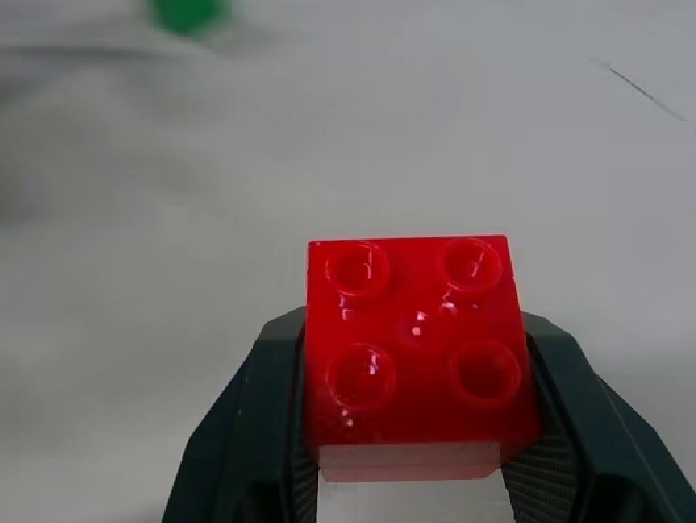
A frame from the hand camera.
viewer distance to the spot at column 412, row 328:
0.073 m
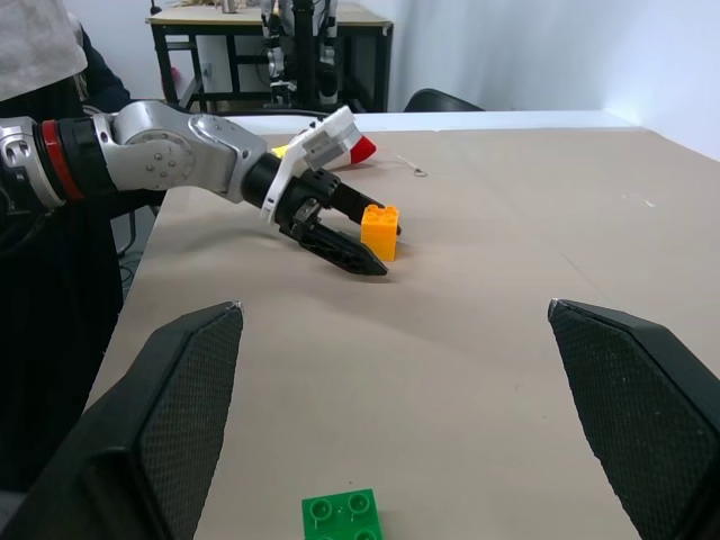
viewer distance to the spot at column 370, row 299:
0.344 m
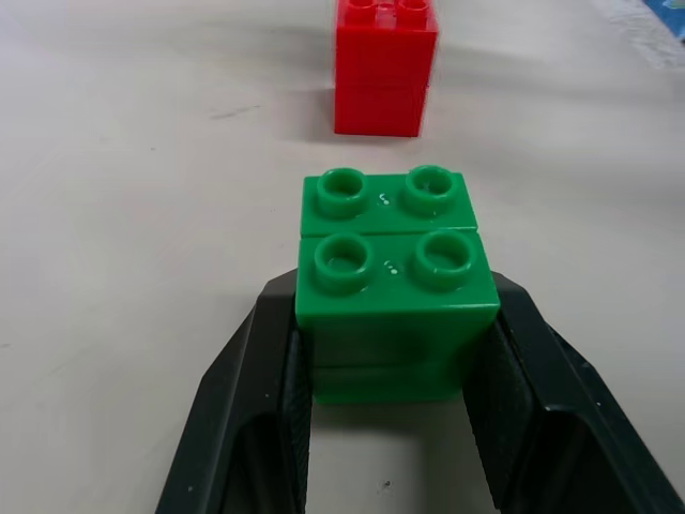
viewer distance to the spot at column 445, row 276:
0.068 m
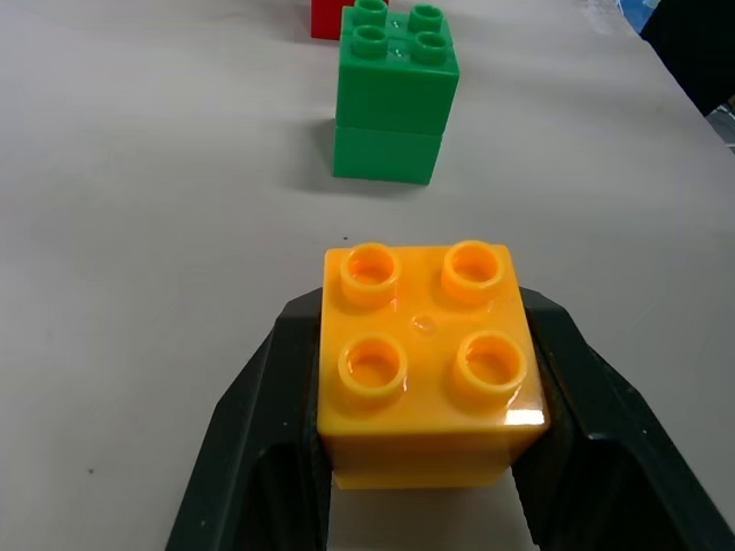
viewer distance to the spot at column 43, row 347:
0.096 m
